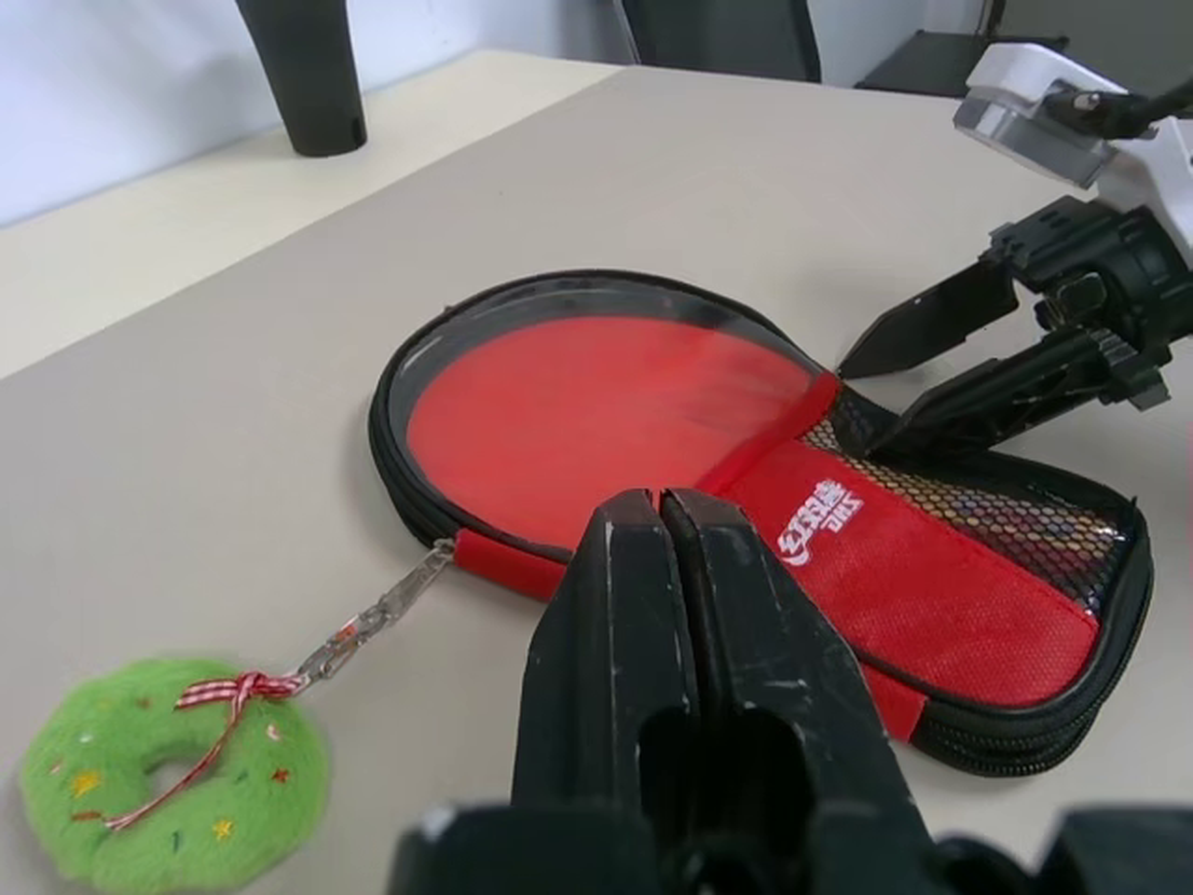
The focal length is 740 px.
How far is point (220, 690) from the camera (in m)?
0.20
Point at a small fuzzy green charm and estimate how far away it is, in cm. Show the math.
Position in the image: (246, 806)
Endpoints: (21, 777), (327, 777)
Span in the image = 327 - 21 = 306 px
Physical span ≈ 7.7 cm
Distance from the camera = focal length × physical span / span in the image = 740 × 7.7 / 306 = 18.6 cm
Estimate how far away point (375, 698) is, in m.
0.21
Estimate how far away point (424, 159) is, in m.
0.55
